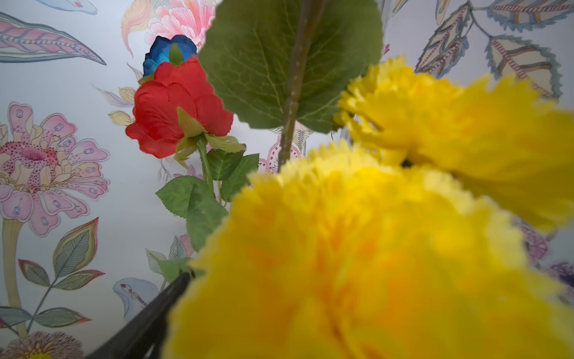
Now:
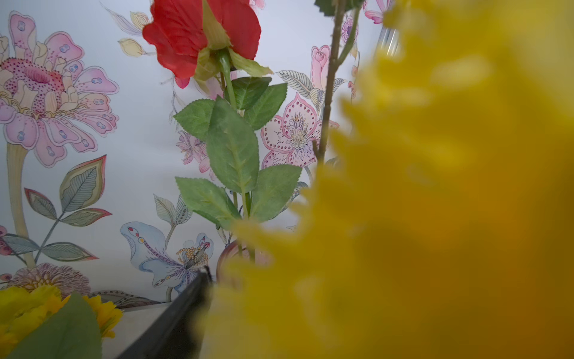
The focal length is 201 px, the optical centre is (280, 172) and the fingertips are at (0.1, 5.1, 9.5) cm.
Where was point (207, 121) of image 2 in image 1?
[187, 198]
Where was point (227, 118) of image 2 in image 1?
[203, 201]
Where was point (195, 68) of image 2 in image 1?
[175, 149]
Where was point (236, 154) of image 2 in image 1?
[213, 230]
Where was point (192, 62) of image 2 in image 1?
[172, 144]
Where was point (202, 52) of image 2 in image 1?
[180, 140]
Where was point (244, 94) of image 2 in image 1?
[222, 165]
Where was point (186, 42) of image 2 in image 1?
[166, 130]
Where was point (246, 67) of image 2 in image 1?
[221, 145]
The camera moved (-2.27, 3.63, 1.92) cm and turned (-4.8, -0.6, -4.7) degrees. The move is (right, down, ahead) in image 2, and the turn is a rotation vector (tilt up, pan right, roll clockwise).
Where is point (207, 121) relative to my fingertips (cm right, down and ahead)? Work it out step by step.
In image 1: (187, 198)
Lens distortion: small, but non-square pixels can throw off triangulation
Depth ≈ 15.6 cm
Right of the camera ≈ -5.7 cm
Down from the camera ≈ -3.7 cm
From the fingertips = (right, down, depth) - fingertips = (-5.7, -3.7, 15.6) - (0.1, 5.1, 9.5) = (-5.8, -8.8, 6.1) cm
Would the fingertips close on that exact spot? no
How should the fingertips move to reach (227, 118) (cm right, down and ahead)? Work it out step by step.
In image 1: (203, 201)
Lens distortion: small, but non-square pixels can throw off triangulation
Depth ≈ 14.1 cm
Right of the camera ≈ -3.7 cm
Down from the camera ≈ -3.5 cm
From the fingertips = (right, down, depth) - fingertips = (-3.7, -3.5, 14.1) - (0.1, 5.1, 9.5) = (-3.8, -8.6, 4.6) cm
Would the fingertips close on that exact spot? no
